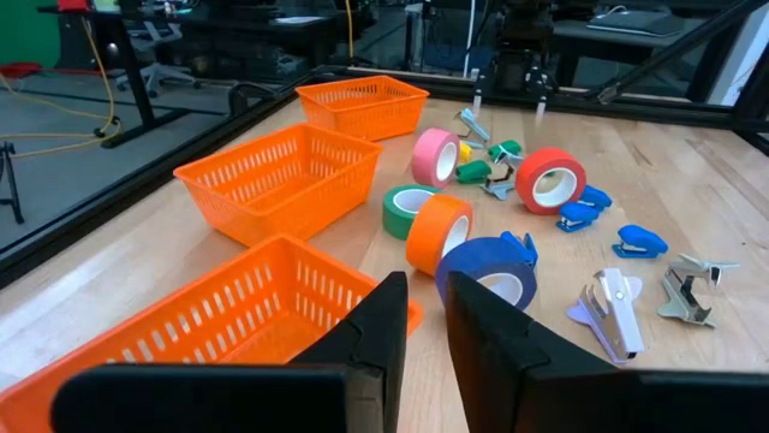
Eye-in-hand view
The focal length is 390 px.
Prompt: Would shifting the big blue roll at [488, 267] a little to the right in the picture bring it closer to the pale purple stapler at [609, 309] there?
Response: yes

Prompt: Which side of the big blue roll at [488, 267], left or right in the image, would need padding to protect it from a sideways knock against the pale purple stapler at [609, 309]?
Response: right

